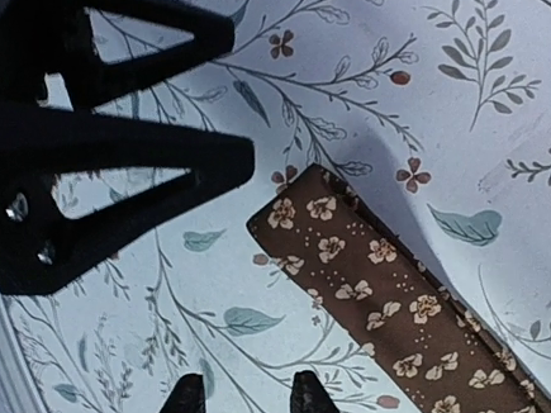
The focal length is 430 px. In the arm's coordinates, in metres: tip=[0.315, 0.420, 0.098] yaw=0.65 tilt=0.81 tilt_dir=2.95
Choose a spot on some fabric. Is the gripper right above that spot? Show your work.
Fabric: pixel (471, 389)
Where the gripper would land: (350, 326)
Error right in the image ≈ 0.045 m
Error up in the image ≈ -0.025 m
Image right, in the arm's axes = (cos(yaw), sin(yaw)) = (cos(0.65), sin(0.65)) = (0.796, 0.605)
Image up, in the arm's axes = (-sin(yaw), cos(yaw)) = (-0.605, 0.796)
Move = error right * image right + error up * image up = 0.045 * (0.796, 0.605) + (-0.025) * (-0.605, 0.796) = (0.051, 0.007) m
Target = tip + move = (0.315, 0.420) + (0.051, 0.007) = (0.366, 0.427) m
Length of the move = sqrt(0.051^2 + 0.007^2) = 0.051 m
Lined up (within 0.02 m)? 0.051 >= 0.02, so no
